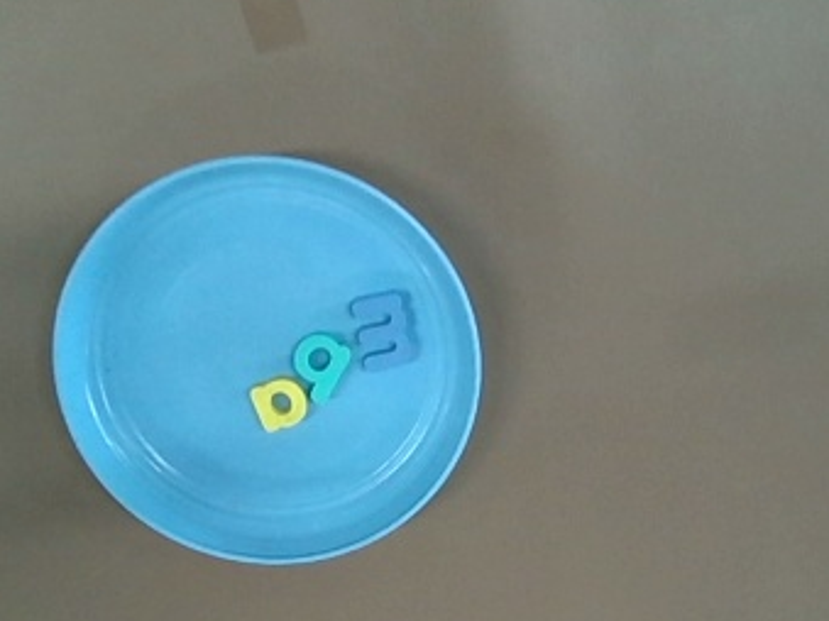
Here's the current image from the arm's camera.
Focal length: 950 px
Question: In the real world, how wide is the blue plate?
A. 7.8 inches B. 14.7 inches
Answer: A

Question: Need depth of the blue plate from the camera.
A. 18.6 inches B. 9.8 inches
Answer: A

